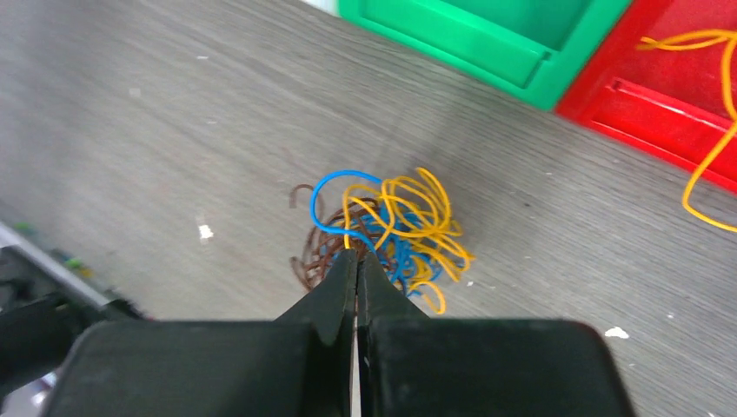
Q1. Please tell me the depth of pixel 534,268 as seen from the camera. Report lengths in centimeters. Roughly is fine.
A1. The depth is 22 cm.

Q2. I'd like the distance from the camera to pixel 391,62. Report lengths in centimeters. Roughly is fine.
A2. Roughly 22 cm.

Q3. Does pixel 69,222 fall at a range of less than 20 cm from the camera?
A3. nope

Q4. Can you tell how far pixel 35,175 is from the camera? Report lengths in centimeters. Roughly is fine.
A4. Its depth is about 34 cm.

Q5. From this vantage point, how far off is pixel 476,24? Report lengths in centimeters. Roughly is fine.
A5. The depth is 17 cm.

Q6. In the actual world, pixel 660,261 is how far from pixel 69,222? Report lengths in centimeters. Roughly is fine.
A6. Estimated: 44 cm.

